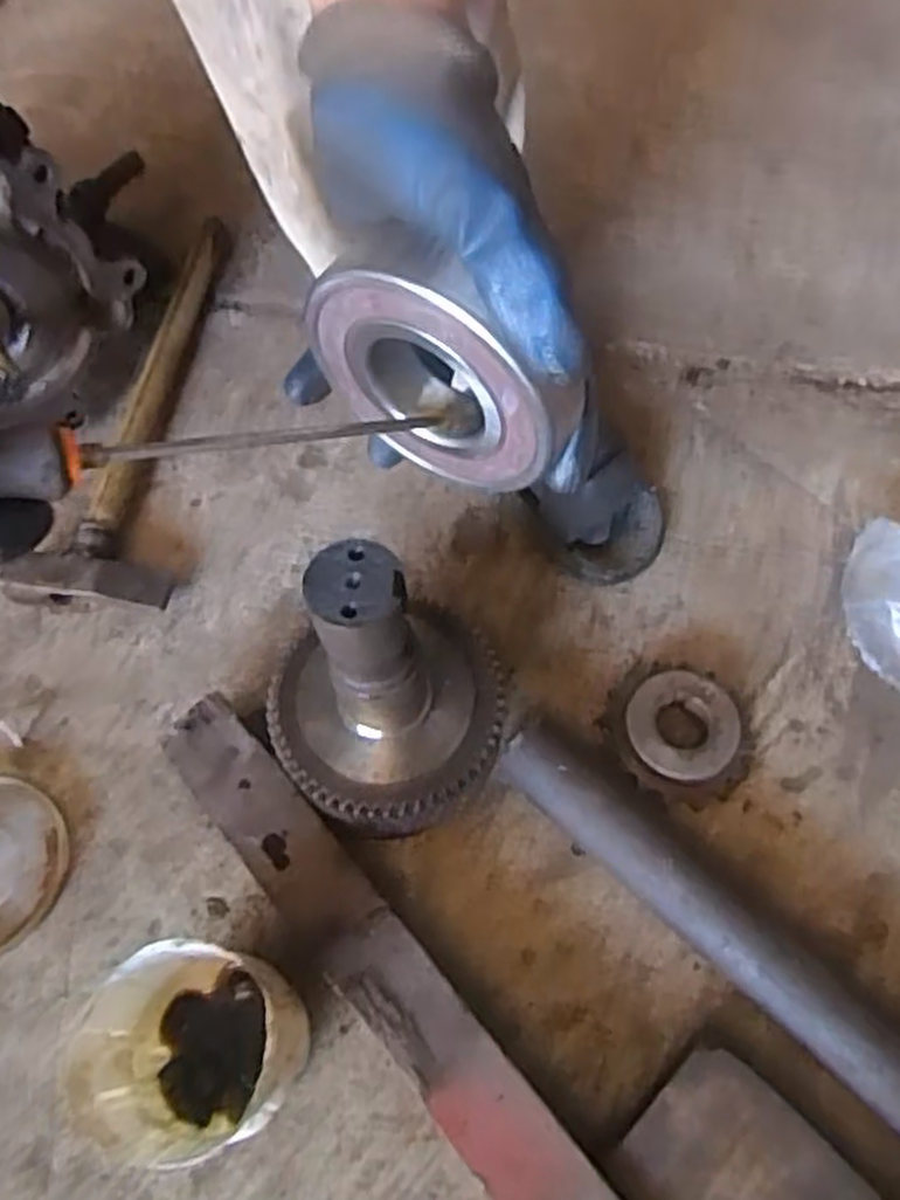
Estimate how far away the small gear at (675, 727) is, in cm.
58.4
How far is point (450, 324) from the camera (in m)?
0.316
